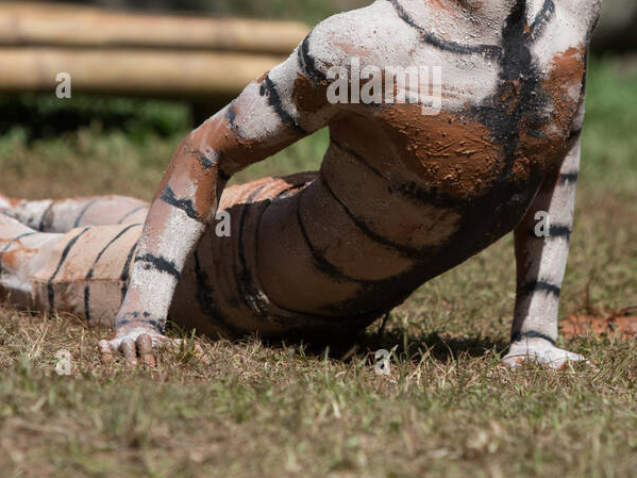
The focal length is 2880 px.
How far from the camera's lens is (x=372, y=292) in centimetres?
733

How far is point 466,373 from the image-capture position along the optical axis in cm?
718

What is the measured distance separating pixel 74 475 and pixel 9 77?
29.6 feet

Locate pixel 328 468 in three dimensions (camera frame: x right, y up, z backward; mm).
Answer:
(19, -448, -5646)

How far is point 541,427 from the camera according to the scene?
6220mm

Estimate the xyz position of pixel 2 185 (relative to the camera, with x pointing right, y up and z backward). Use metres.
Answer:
(-1.43, 0.24, -13.06)

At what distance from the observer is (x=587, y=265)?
35.3 ft

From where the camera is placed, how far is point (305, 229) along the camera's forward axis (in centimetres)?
722

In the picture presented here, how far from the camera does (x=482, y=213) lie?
22.9ft

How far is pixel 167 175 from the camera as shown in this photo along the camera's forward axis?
7111 millimetres

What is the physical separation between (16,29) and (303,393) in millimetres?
8275

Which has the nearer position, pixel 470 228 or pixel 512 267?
pixel 470 228

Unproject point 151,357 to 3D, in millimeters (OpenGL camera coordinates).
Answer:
(-396, -280, -6873)

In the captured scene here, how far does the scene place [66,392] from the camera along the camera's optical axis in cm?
618

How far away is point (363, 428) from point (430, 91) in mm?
951

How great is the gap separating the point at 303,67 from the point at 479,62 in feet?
1.35

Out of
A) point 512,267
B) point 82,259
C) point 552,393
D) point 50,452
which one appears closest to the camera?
point 50,452

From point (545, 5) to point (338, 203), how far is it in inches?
27.7

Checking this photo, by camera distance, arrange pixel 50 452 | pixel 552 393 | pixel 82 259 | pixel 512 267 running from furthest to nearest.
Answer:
pixel 512 267 → pixel 82 259 → pixel 552 393 → pixel 50 452

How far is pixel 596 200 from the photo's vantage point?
13710 millimetres

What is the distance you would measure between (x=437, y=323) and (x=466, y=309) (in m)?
0.42

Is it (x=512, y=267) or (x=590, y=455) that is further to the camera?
(x=512, y=267)
